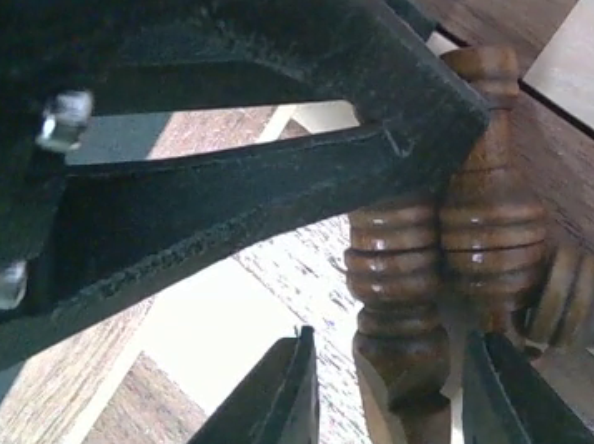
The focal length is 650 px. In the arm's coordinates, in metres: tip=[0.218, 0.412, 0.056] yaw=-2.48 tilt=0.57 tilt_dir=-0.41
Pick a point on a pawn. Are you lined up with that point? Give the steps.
Pawn: pixel (579, 313)
Where the gripper would land: (398, 359)
Offset right in the picture ≈ 0.027 m
Offset up in the picture ≈ 0.008 m
Picture right, in the arm's axes = (cos(yaw), sin(yaw)) = (cos(-2.48), sin(-2.48)) = (-0.789, -0.614)
Picture up, in the arm's axes = (-sin(yaw), cos(yaw)) = (0.614, -0.789)
Move = offset right × picture right + offset up × picture up = 0.027 × (-0.789, -0.614) + 0.008 × (0.614, -0.789) = (-0.016, -0.023) m
Goal = tip + move = (0.218, 0.412) + (-0.016, -0.023) = (0.202, 0.389) m
Length of the move = √((-0.016)² + (-0.023)²) = 0.028 m
Lined up (within 0.02 m)? 0.028 ≥ 0.02, so no
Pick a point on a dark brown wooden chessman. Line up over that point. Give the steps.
Dark brown wooden chessman: pixel (395, 256)
Where the gripper would land: (398, 359)
Offset right in the picture ≈ 0.000 m
Offset up in the picture ≈ 0.016 m
Picture right, in the arm's axes = (cos(yaw), sin(yaw)) = (cos(-2.48), sin(-2.48)) = (-0.789, -0.614)
Picture up, in the arm's axes = (-sin(yaw), cos(yaw)) = (0.614, -0.789)
Move = offset right × picture right + offset up × picture up = 0.000 × (-0.789, -0.614) + 0.016 × (0.614, -0.789) = (0.010, -0.013) m
Goal = tip + move = (0.218, 0.412) + (0.010, -0.013) = (0.228, 0.399) m
Length of the move = √(0.010² + (-0.013)²) = 0.016 m
Lined up before the move (within 0.02 m)? 0.016 < 0.02, so yes
